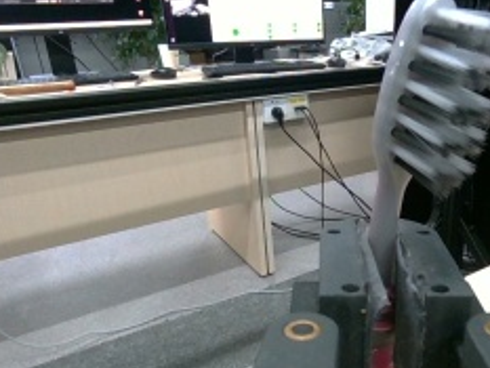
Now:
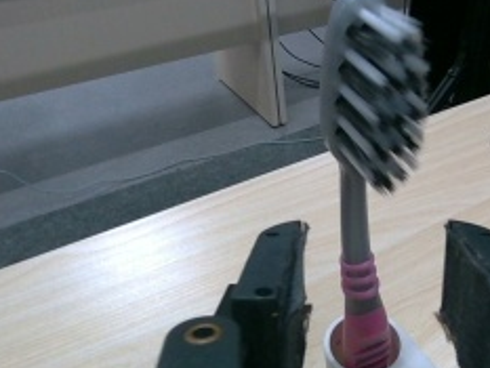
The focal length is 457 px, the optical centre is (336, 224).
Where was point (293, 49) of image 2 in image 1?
[283, 203]
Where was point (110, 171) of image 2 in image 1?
[98, 322]
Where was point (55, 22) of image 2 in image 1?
[66, 189]
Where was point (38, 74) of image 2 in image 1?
[42, 234]
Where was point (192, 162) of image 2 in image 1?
[180, 313]
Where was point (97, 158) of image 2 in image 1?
[87, 309]
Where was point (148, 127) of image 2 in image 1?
[140, 276]
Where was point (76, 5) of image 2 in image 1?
[87, 175]
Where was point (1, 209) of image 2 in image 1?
out of view
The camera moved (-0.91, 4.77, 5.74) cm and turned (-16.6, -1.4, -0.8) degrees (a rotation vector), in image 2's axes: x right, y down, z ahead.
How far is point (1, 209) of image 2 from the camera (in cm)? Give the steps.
Match in image 1: out of view, so can't triangulate
Estimated depth ≈ 138.4 cm
